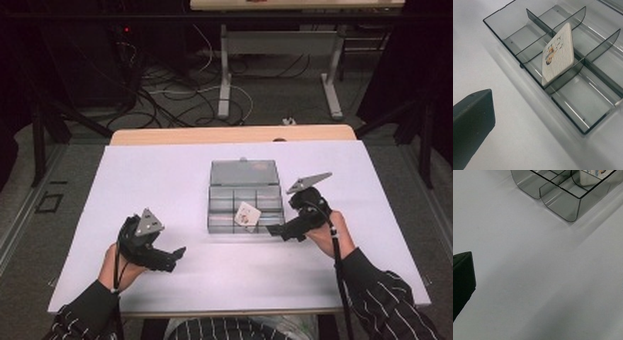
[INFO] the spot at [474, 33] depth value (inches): 10.3
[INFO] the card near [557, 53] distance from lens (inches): 6.7
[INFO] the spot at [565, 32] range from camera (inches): 6.6
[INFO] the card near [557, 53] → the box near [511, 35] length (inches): 4.1
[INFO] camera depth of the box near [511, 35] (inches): 9.5
